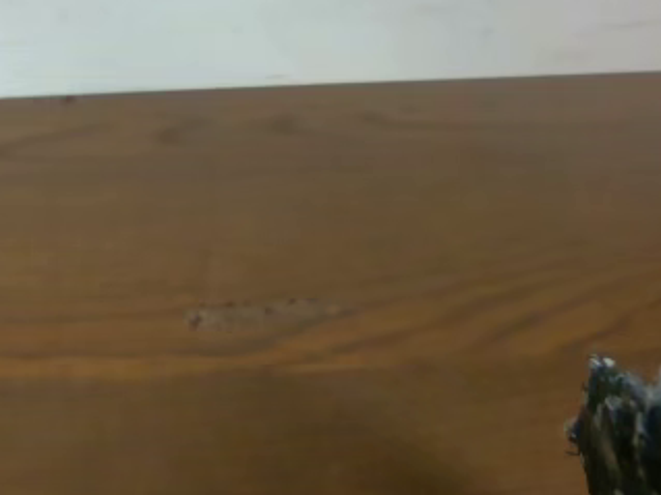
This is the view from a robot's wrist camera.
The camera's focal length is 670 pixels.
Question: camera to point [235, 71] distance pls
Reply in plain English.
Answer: 60.5 centimeters from the camera.

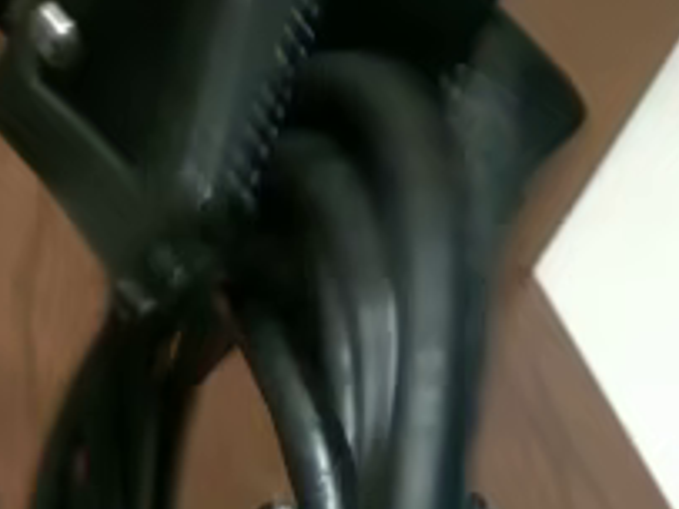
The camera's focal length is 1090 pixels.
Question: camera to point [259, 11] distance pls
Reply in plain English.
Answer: 12.8 centimeters from the camera.

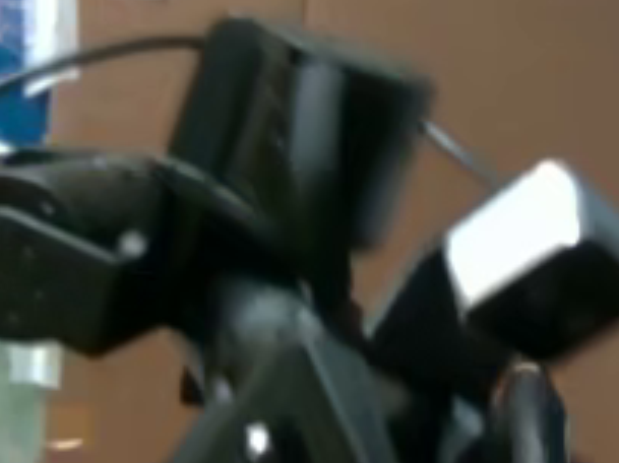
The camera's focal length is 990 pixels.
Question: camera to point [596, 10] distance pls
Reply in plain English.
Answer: 95.6 centimeters from the camera.

